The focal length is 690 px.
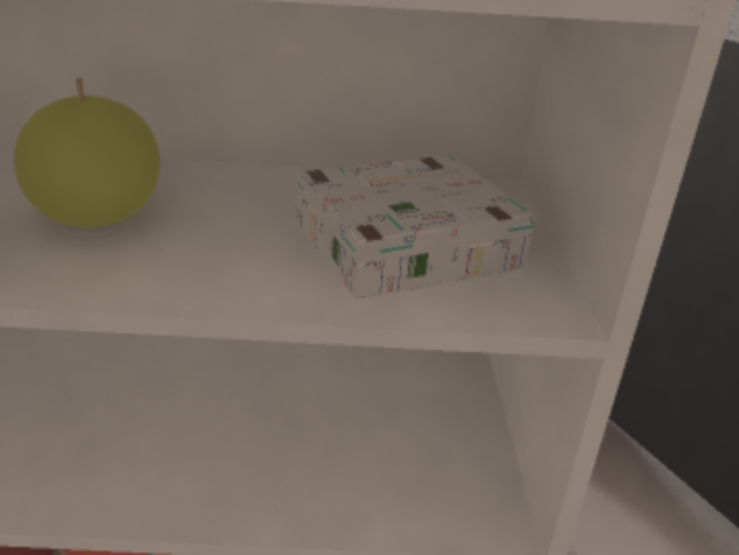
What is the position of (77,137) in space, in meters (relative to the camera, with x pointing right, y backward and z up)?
(-0.126, -0.286, 0.060)

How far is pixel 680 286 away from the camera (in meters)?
1.114

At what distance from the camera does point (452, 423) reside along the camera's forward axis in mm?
421

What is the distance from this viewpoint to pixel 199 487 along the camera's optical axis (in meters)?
0.364

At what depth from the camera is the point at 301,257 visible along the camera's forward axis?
314 mm

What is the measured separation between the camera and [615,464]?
30.68 inches

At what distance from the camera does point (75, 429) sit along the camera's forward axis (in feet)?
1.282

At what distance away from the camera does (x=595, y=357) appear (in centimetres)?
28.1

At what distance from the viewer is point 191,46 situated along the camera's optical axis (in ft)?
1.203

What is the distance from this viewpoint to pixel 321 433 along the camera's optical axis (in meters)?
0.404
